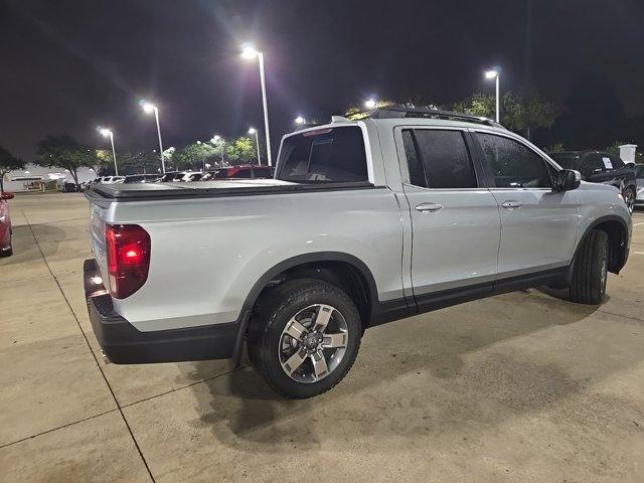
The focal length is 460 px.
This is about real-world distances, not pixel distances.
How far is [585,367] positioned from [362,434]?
1.81 meters

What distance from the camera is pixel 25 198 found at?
31.4 m

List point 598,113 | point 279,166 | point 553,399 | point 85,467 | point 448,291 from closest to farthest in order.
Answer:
point 85,467
point 553,399
point 448,291
point 279,166
point 598,113

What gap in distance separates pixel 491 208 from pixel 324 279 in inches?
57.9

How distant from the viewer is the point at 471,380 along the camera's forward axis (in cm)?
320

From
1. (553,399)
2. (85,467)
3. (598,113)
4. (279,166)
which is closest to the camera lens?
(85,467)

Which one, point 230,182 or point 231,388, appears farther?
point 230,182

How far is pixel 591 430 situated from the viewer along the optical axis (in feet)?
8.47

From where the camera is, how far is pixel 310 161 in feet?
13.7

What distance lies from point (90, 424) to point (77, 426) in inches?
2.7

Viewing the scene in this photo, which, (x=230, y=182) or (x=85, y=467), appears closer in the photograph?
(x=85, y=467)

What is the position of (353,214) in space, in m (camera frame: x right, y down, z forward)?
(0.20, -0.17, 2.96)

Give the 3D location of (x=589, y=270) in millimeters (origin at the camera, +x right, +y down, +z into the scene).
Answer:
(2576, 276, 4441)

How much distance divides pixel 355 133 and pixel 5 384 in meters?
3.16

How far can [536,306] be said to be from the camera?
15.4 ft

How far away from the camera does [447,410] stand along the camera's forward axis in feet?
9.30

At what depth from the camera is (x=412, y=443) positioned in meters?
2.53

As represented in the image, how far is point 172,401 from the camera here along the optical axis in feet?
10.1

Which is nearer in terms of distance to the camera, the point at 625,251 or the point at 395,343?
the point at 395,343

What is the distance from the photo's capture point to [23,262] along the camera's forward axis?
7.76 m

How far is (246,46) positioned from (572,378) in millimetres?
13820

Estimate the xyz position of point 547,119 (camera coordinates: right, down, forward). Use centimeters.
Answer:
(1512, -818, 3083)

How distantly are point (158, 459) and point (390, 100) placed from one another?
1351 inches
